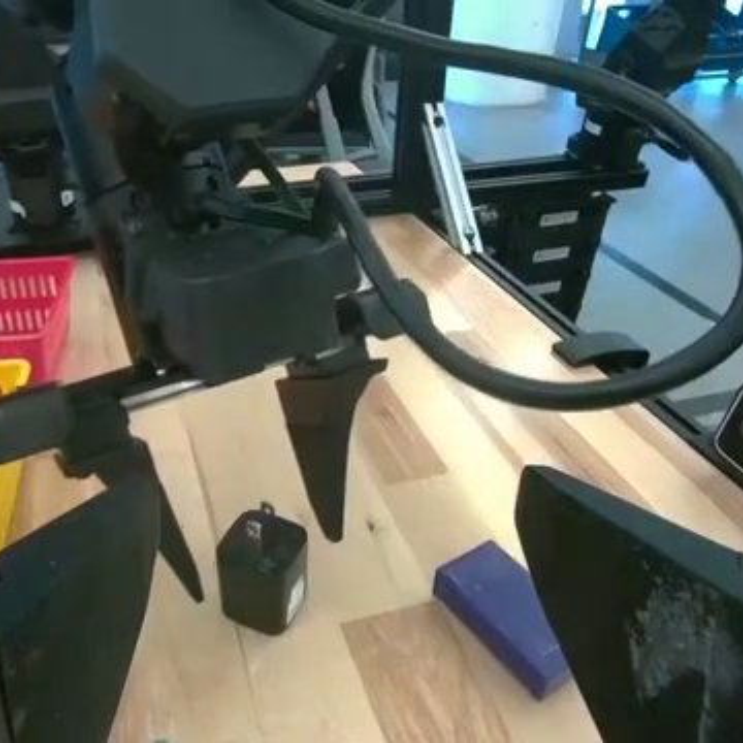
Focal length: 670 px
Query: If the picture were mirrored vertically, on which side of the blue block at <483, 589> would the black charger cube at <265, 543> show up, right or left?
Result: left
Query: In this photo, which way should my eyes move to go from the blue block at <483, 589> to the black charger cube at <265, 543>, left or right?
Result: left
